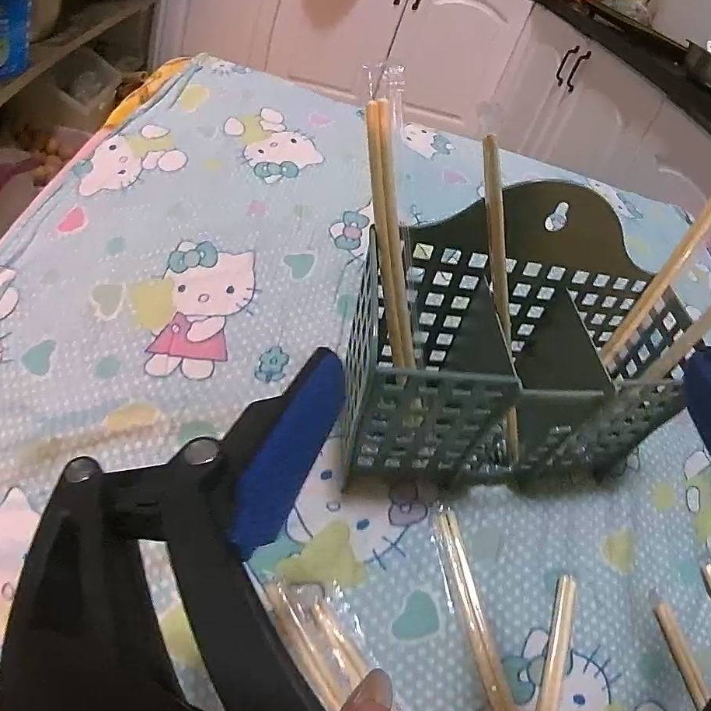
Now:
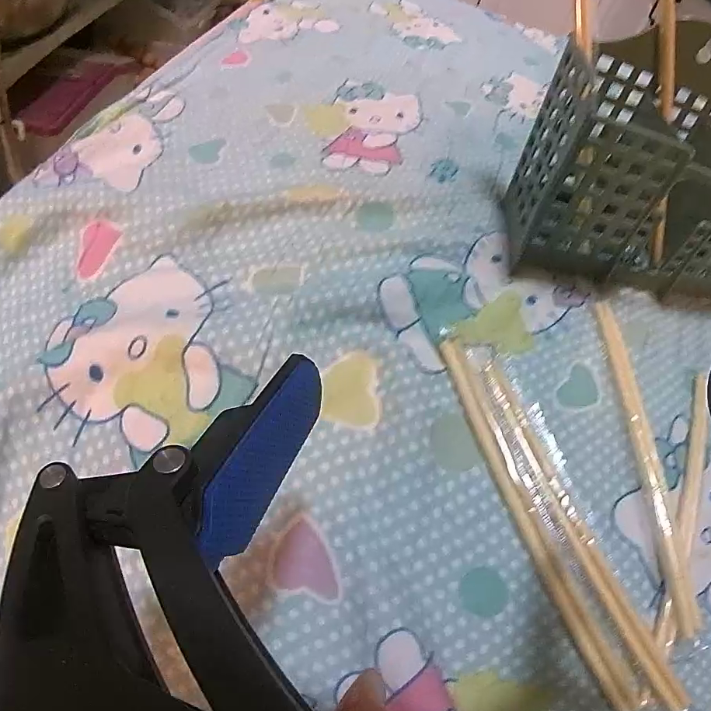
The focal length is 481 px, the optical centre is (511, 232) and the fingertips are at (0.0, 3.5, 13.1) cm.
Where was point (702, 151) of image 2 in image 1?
[545, 356]
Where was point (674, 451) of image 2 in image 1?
[529, 665]
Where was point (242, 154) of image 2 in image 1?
[70, 360]
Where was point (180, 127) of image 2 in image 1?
[16, 324]
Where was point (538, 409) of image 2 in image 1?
[371, 645]
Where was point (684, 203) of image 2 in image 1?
[529, 412]
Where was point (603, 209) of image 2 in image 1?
[428, 434]
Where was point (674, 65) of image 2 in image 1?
[505, 256]
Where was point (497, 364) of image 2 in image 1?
[326, 603]
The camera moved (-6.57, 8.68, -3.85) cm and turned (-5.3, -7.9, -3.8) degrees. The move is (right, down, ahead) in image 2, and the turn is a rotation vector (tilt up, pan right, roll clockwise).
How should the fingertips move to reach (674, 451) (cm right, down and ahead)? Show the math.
In image 1: (529, 665)
Lens distortion: too large to triangulate
Depth ≈ 22.1 cm
Right of the camera ≈ 8.5 cm
Down from the camera ≈ 11.4 cm
From the fingertips = (right, down, depth) - fingertips = (8.5, 11.4, 22.1) - (0.0, 3.5, 13.1) = (8.5, 7.9, 9.0) cm
Would the fingertips close on that exact spot? no
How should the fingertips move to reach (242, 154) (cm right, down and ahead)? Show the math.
In image 1: (70, 360)
Lens distortion: too large to triangulate
Depth ≈ 25.5 cm
Right of the camera ≈ -16.2 cm
Down from the camera ≈ -4.7 cm
From the fingertips = (right, down, depth) - fingertips = (-16.2, -4.7, 25.5) - (0.0, 3.5, 13.1) = (-16.2, -8.2, 12.4) cm
Would the fingertips close on that exact spot? no
